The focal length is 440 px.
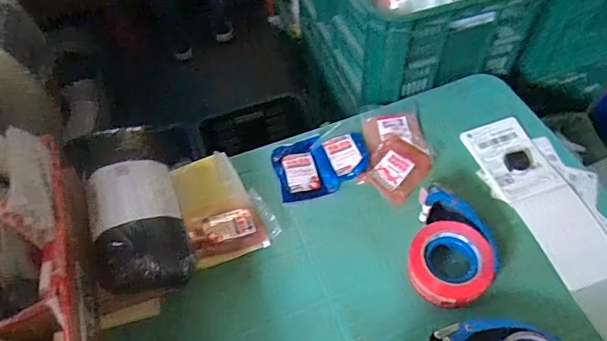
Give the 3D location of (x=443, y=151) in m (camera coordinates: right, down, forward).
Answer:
(0.239, -0.032, 0.745)

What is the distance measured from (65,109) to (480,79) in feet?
4.229

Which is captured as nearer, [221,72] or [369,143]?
[369,143]

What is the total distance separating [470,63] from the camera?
2.701ft

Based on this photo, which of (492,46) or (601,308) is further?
(492,46)

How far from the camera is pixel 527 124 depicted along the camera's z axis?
757 millimetres

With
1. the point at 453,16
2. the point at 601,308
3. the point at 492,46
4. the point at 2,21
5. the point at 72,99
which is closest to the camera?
the point at 601,308

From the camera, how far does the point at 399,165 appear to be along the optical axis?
72.1 centimetres

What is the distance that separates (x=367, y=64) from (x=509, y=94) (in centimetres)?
26.8

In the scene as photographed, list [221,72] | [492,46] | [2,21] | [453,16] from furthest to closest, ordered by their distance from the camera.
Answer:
[221,72]
[2,21]
[492,46]
[453,16]

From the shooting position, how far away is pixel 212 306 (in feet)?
2.077

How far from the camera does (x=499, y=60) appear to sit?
83.2 cm

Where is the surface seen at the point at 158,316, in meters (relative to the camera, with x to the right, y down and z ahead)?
(-0.205, 0.206, 0.613)

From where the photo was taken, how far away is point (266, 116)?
4.718 ft

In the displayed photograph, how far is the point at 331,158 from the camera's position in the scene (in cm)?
73.6

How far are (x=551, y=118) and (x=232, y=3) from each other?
1338mm

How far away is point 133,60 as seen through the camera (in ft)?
5.439

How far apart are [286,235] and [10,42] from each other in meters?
0.891

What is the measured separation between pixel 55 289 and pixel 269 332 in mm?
277

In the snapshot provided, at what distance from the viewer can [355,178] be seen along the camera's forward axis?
2.362 feet

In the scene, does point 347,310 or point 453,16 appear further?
point 453,16

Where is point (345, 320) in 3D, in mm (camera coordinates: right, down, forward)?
(59, 208, 605)

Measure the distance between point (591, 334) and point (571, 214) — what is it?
0.181 m
